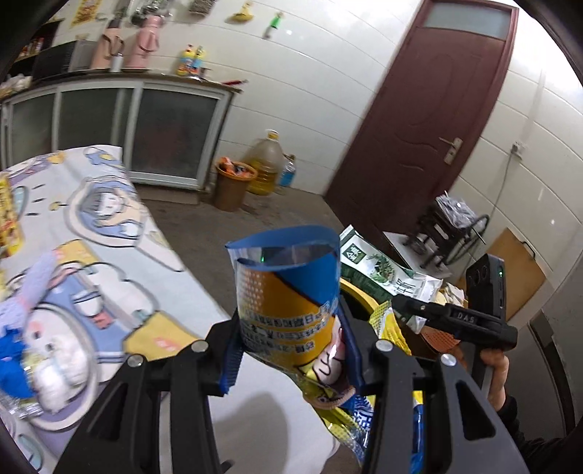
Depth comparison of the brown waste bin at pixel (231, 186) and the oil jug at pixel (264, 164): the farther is the oil jug.
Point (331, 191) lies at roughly 2.1 m from the camera.
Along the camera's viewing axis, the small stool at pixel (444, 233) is 0.9 m out.
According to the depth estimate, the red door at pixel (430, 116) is 1.2 m from the camera.
